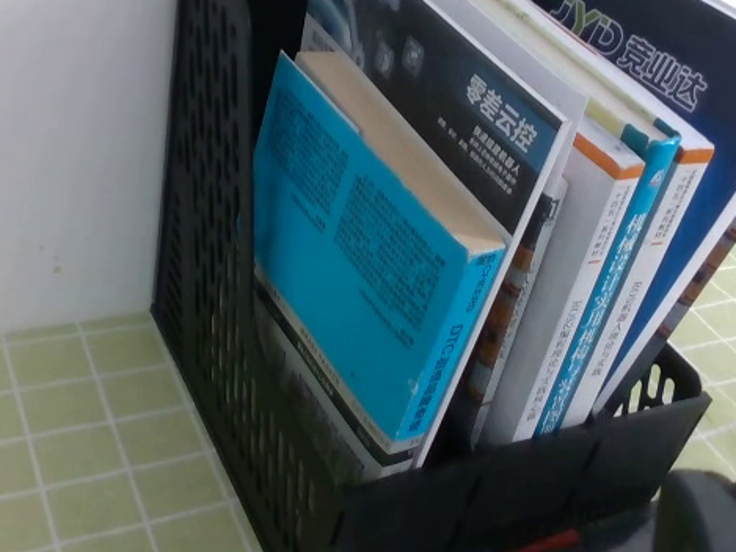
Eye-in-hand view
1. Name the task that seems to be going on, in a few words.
Handling books in a rack
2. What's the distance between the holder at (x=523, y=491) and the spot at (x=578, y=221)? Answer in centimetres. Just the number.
18.1
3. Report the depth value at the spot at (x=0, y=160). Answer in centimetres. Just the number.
56.1
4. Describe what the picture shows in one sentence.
Several books and booklets with Chinese text stand in a black plastic file holder on a surface with a green and white grid pattern.
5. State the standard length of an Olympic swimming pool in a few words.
50 metres
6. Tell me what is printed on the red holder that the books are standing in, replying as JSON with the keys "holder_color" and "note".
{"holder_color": "black", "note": "The holder is black, not red, and no printing is visible on it."}
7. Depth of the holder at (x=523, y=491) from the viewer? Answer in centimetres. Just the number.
52.2
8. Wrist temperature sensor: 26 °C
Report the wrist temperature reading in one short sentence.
The wrist temperature is 26 °C.
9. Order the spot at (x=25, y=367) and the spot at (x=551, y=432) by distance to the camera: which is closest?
spot at (x=551, y=432)
